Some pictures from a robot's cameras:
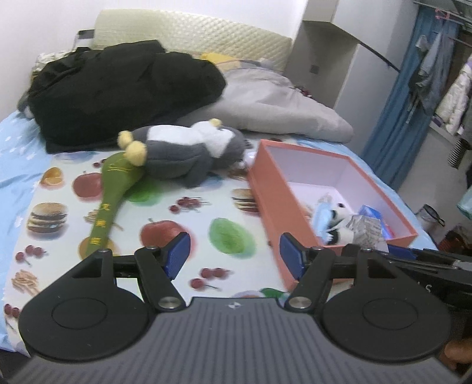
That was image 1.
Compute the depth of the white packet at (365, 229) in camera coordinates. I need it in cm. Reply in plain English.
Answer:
Close to 17.8 cm.
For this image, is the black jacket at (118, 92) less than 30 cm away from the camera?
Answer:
no
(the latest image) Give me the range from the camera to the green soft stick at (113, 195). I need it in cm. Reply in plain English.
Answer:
The camera is 37.2 cm from the green soft stick at (113, 195).
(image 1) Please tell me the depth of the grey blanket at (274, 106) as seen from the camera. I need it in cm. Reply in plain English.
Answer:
It's about 80.9 cm away.
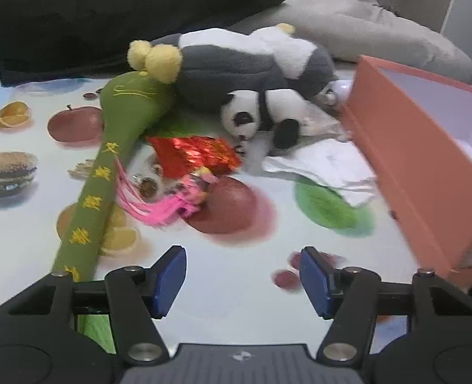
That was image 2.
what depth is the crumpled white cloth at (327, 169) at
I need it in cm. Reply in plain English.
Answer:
Depth: 39.6 cm.
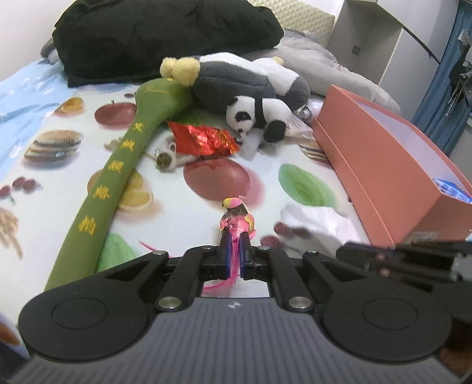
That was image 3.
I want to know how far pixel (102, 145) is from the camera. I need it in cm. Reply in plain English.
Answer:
Pixel (102, 145) sits about 26.1 cm away.
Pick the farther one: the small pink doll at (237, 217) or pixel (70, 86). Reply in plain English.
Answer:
Pixel (70, 86) is the farther one.
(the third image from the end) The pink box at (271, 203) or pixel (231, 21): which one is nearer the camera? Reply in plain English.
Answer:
The pink box at (271, 203).
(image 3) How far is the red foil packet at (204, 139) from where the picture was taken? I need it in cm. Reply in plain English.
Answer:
I'd say 29.8 cm.
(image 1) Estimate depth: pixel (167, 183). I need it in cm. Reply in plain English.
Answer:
Around 49.4 cm.
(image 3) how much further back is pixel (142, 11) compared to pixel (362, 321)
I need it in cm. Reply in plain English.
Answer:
Looks like 34.8 cm.
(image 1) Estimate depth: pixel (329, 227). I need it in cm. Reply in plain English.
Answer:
Somewhere near 45.4 cm.
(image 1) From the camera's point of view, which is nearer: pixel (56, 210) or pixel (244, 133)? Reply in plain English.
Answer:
Going with pixel (56, 210).
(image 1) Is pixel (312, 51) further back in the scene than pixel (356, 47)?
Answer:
yes
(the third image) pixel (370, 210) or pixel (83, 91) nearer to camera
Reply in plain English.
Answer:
Going with pixel (370, 210).
